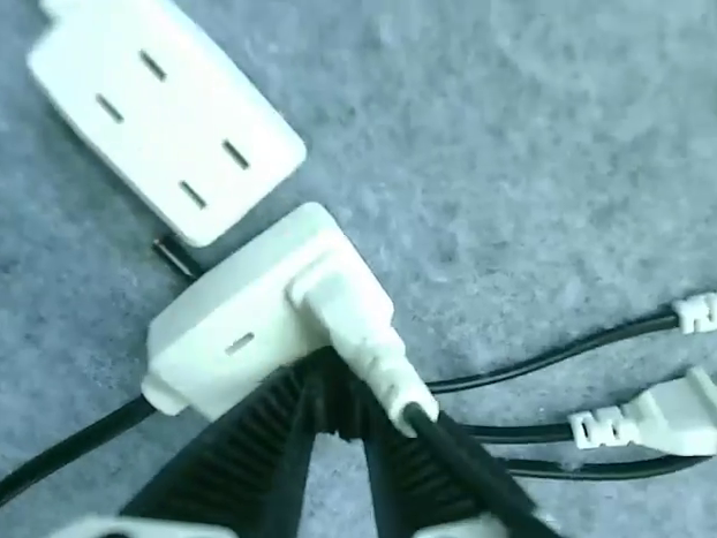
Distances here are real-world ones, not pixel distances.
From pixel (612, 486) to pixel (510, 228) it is 3.2 inches.
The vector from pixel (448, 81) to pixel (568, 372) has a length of 2.9 inches.
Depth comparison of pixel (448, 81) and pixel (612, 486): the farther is pixel (612, 486).
